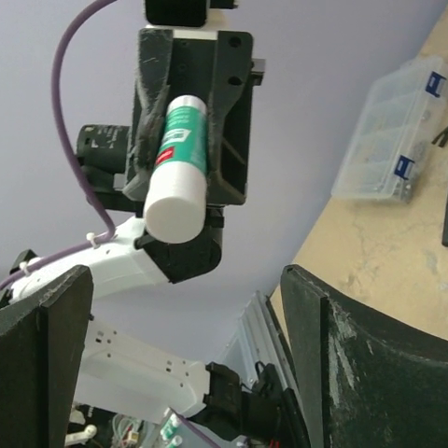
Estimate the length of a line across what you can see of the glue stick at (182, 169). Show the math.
True size ≈ 1.7 cm
Opposite edges: (155, 168), (205, 170)
Size in pixels = √((205 − 155)² + (170 − 168)²) = 50 px
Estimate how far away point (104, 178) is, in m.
0.329
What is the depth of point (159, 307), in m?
0.879
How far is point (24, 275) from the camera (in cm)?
44.5
